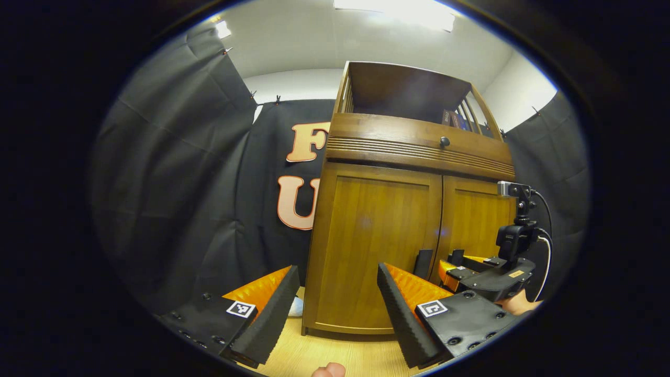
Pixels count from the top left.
The point at 206,232 appears at a camera distance of 66 cm.
Of the point at 406,248 and the point at 289,110, the one sitting further away is the point at 289,110.
Looking at the point at 281,93 and the point at 306,147, the camera sits closer to the point at 306,147.
